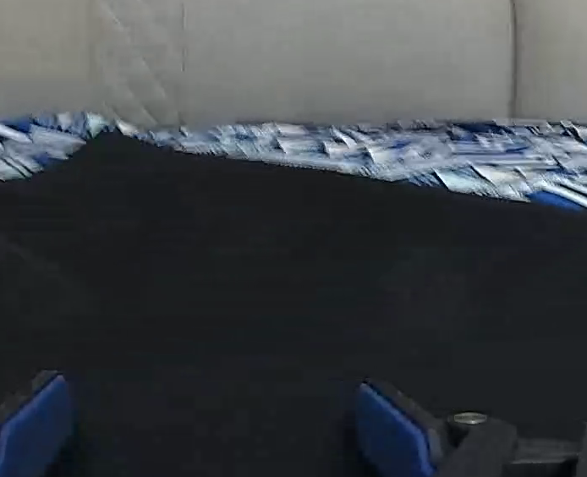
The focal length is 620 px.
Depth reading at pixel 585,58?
507mm
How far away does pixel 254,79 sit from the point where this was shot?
528mm
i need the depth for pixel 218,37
521mm
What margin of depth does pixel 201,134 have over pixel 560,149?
91mm
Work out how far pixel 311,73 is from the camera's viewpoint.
524mm
